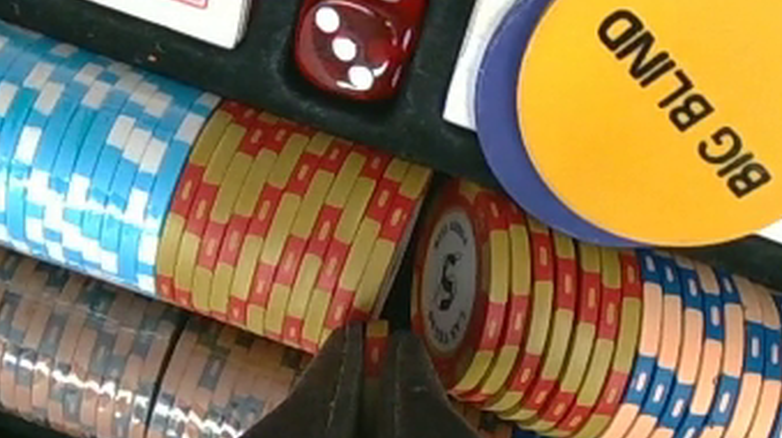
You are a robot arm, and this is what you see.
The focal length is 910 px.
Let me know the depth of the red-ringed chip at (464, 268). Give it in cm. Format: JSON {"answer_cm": 15.2}
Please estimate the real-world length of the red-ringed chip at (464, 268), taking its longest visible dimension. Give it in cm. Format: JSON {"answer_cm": 3.6}
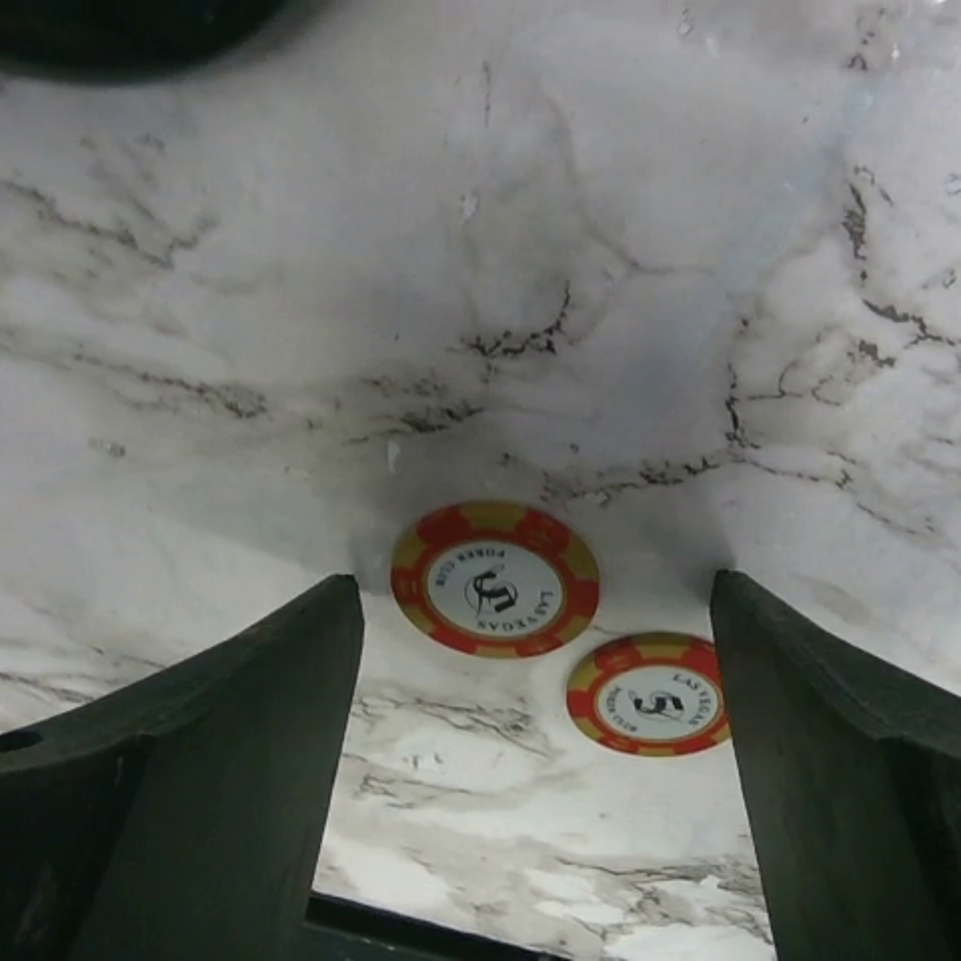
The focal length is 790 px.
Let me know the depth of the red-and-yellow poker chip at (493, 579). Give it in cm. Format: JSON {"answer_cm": 15.2}
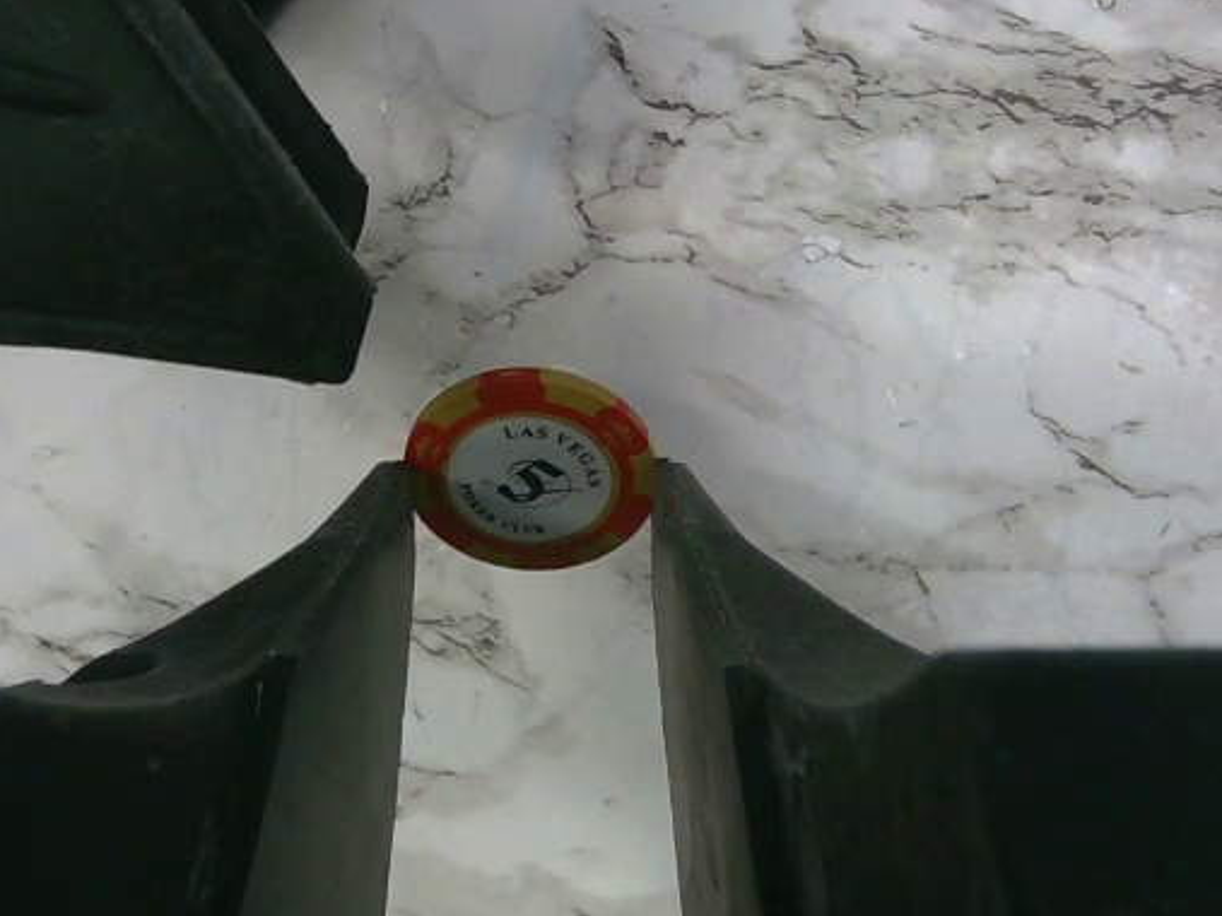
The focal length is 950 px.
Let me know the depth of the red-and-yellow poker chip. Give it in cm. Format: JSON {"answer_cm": 14.4}
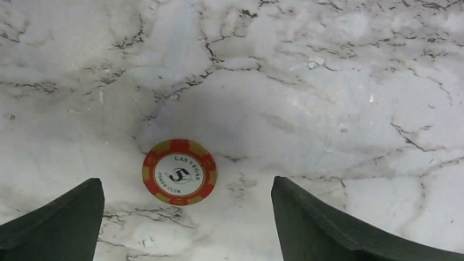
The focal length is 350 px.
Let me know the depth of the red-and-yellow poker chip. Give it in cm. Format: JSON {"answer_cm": 18.6}
